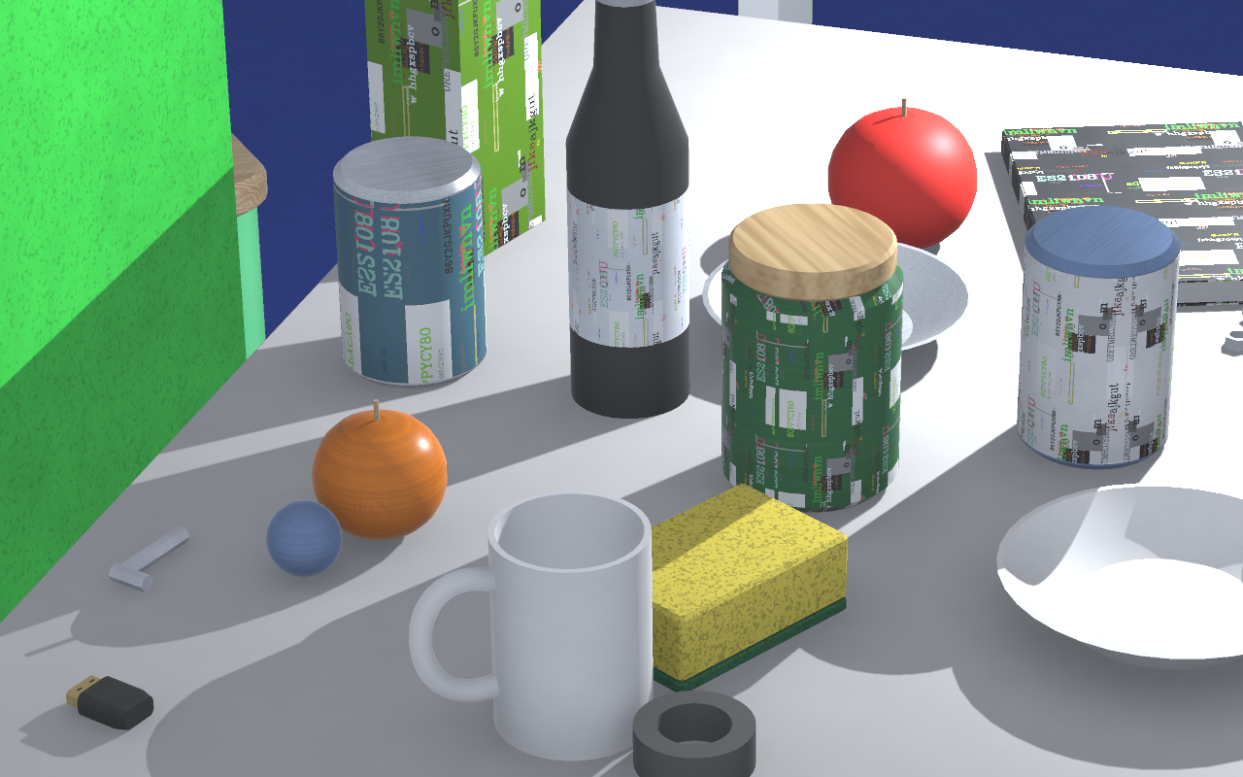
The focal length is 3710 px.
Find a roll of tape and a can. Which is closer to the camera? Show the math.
Roll of tape: at (694, 725), depth ≈ 158.9 cm
Can: at (1097, 336), depth ≈ 176.0 cm
Comparison: 158.9 < 176.0
Closer: roll of tape
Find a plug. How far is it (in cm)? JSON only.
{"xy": [111, 702], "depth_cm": 160.4}
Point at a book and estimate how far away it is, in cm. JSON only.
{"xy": [1148, 181], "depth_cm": 205.4}
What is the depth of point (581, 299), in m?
1.831
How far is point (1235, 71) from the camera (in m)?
4.333
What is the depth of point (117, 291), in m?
2.360
